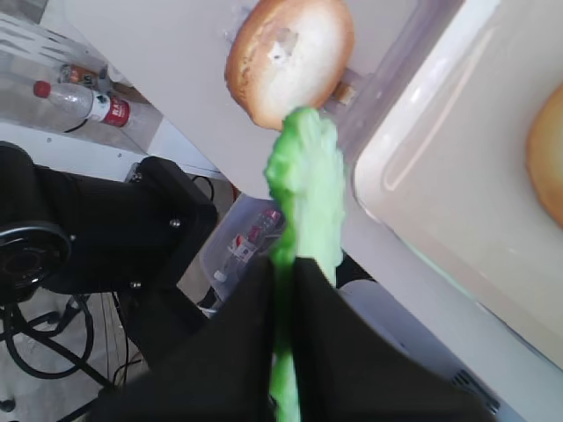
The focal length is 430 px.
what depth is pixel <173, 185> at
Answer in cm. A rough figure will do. 38 cm.
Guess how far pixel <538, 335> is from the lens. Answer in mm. 227 mm.
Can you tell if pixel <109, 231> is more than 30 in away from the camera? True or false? False.
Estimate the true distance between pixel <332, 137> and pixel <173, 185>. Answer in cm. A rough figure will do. 25 cm.
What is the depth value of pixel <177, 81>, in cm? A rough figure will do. 41 cm.
